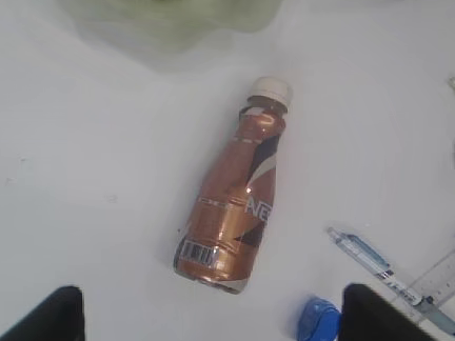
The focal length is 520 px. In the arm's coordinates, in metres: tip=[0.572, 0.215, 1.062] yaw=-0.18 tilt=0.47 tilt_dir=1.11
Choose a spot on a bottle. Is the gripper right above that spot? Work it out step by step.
Bottle: pixel (217, 249)
Spot straight below the gripper: (155, 255)
Offset right in the picture ≈ 0.040 m
Offset up in the picture ≈ 0.007 m
Picture right, in the arm's axes = (cos(yaw), sin(yaw)) = (cos(-0.18), sin(-0.18)) = (0.984, -0.179)
Picture up, in the arm's axes = (-sin(yaw), cos(yaw)) = (0.179, 0.984)
Move = offset right × picture right + offset up × picture up = 0.040 × (0.984, -0.179) + 0.007 × (0.179, 0.984) = (0.041, 0.000) m
Goal = tip + move = (0.572, 0.215) + (0.041, 0.000) = (0.613, 0.215) m
Distance to move = √(0.041² + 0.000²) = 0.041 m
Lined up (within 0.02 m)? 0.041 ≥ 0.02, so no
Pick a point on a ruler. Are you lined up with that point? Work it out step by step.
Ruler: pixel (453, 272)
Spot straight below the gripper: (155, 255)
Offset right in the picture ≈ 0.248 m
Offset up in the picture ≈ -0.013 m
Picture right, in the arm's axes = (cos(yaw), sin(yaw)) = (cos(-0.18), sin(-0.18)) = (0.984, -0.179)
Picture up, in the arm's axes = (-sin(yaw), cos(yaw)) = (0.179, 0.984)
Move = offset right × picture right + offset up × picture up = 0.248 × (0.984, -0.179) + (-0.013) × (0.179, 0.984) = (0.242, -0.057) m
Goal = tip + move = (0.572, 0.215) + (0.242, -0.057) = (0.814, 0.158) m
Distance to move = √(0.242² + (-0.057)²) = 0.249 m
Lined up (within 0.02 m)? 0.249 ≥ 0.02, so no
